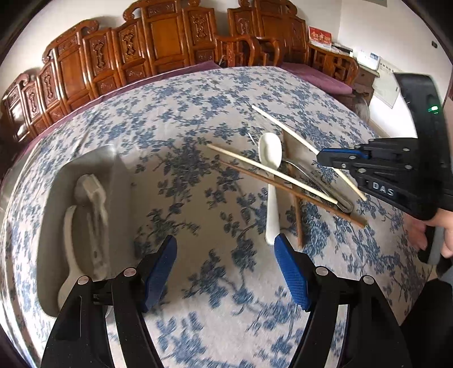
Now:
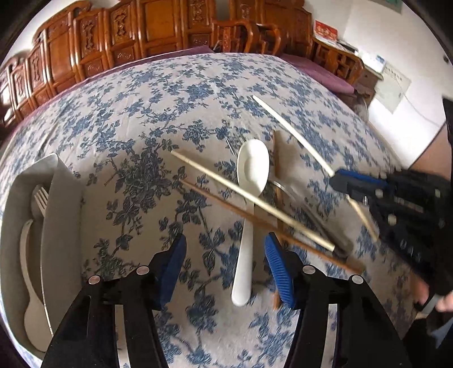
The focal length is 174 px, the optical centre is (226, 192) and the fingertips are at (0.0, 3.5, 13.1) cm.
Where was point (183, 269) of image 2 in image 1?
[226, 223]
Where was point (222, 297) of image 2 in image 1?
[259, 240]
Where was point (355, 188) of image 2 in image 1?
[335, 159]
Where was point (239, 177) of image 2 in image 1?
[261, 159]
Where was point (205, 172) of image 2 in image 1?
[235, 157]
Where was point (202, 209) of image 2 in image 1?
[236, 181]
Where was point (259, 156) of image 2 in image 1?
[274, 143]
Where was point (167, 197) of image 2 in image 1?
[208, 175]
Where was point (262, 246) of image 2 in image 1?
[283, 202]
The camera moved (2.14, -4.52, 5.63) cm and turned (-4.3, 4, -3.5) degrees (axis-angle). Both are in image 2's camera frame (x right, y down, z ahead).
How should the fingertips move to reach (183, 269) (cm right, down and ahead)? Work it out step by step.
Match in image 1: (226, 223)
Lens distortion: too large to triangulate
Estimated depth ≈ 12.8 cm
Right of the camera ≈ -3.5 cm
Down from the camera ≈ 6.2 cm
From the fingertips = (right, down, depth) - fingertips = (-3.5, 6.2, 12.8) - (0.0, 3.5, 13.1) = (-3.5, 2.7, -0.3) cm
Between the fingers? no
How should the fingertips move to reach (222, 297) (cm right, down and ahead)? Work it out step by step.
Match in image 1: (259, 240)
Lens distortion: too large to triangulate
Estimated depth ≈ 11.9 cm
Right of the camera ≈ -0.3 cm
Down from the camera ≈ 8.2 cm
From the fingertips = (right, down, depth) - fingertips = (-0.3, 8.2, 11.9) - (0.0, 3.5, 13.1) = (-0.3, 4.7, -1.2) cm
Between the fingers? no
